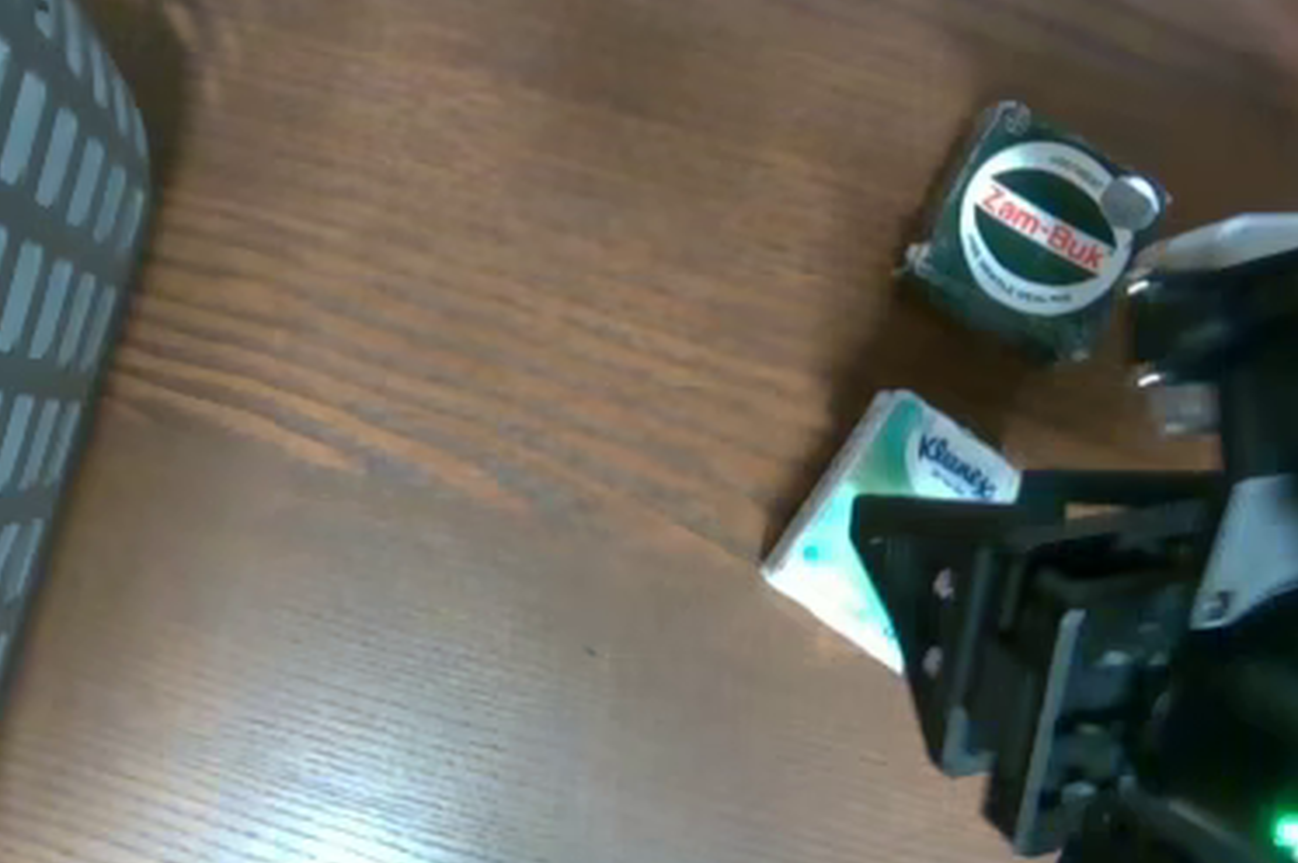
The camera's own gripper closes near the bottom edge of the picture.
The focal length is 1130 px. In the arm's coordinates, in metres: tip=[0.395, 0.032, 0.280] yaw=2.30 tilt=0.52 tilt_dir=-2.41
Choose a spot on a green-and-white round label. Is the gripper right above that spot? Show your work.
Green-and-white round label: at (1042, 241)
Spot straight below the gripper: (504, 615)
Gap right in the image: about 0.169 m
Gap up in the image: about 0.122 m
Image right, in the arm's axes = (cos(yaw), sin(yaw)) = (cos(2.30), sin(2.30)) = (-0.666, 0.746)
Image up, in the arm's axes = (-sin(yaw), cos(yaw)) = (-0.746, -0.666)
Move = gap right * image right + gap up * image up = 0.169 * (-0.666, 0.746) + 0.122 * (-0.746, -0.666) = (-0.204, 0.045) m
Target = tip + move = (0.395, 0.032) + (-0.204, 0.045) = (0.191, 0.077) m
Length of the move = sqrt((-0.204)^2 + 0.045^2) = 0.209 m
Lined up (within 0.02 m)? 0.209 >= 0.02, so no
